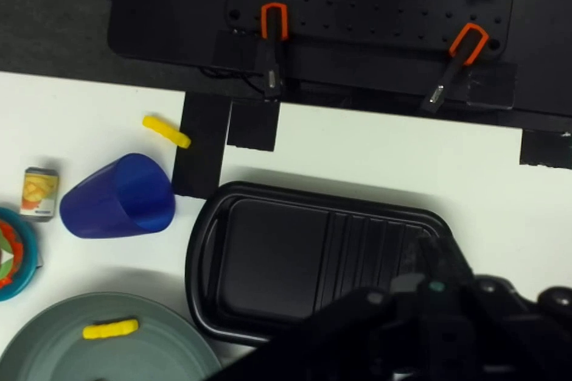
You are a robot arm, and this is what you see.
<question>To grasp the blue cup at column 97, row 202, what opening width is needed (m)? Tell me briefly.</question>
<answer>Edge to edge, the blue cup at column 97, row 202 spans 0.069 m.</answer>
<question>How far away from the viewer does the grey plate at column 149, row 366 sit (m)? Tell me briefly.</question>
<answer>The camera sees the grey plate at column 149, row 366 at a depth of 0.453 m.</answer>
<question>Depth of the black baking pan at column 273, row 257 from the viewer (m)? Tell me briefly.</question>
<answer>The black baking pan at column 273, row 257 is at a depth of 0.442 m.</answer>
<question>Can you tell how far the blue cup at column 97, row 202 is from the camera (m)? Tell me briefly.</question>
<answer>From the lens, the blue cup at column 97, row 202 is about 0.401 m away.</answer>
